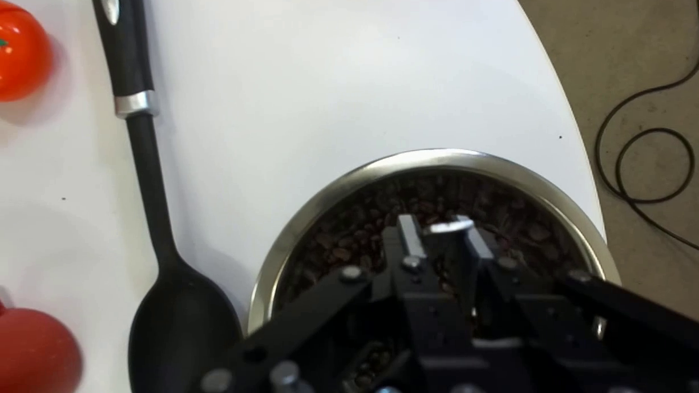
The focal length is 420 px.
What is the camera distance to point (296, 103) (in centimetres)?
28.0

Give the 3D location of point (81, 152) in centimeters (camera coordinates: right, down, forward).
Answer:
(-17.6, -2.9, 27.9)

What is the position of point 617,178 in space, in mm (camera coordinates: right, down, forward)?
(693, -47, 1076)

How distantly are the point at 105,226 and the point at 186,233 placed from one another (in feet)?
0.175

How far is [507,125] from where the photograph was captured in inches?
11.15

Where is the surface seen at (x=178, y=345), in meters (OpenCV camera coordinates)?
(-0.105, 0.092, 0.259)

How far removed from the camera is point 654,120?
106.2cm

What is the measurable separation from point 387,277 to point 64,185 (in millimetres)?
255

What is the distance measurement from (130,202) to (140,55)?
0.095 meters

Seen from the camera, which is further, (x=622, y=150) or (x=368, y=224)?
(x=622, y=150)

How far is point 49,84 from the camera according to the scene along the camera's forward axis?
10.83 inches

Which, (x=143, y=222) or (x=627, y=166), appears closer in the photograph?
(x=143, y=222)

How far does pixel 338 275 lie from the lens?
4.71 inches

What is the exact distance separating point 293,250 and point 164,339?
11.5cm

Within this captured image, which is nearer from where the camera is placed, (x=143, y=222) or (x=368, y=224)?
(x=368, y=224)

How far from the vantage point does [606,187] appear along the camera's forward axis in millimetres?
1078

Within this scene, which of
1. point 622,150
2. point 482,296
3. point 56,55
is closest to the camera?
point 482,296

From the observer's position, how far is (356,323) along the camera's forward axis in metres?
0.113

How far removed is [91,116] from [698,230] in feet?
4.487

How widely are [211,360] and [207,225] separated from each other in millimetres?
86

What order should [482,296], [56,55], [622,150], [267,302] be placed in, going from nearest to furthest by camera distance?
1. [482,296]
2. [267,302]
3. [56,55]
4. [622,150]

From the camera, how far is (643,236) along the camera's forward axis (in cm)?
109.4

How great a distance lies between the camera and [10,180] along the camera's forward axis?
0.279 meters
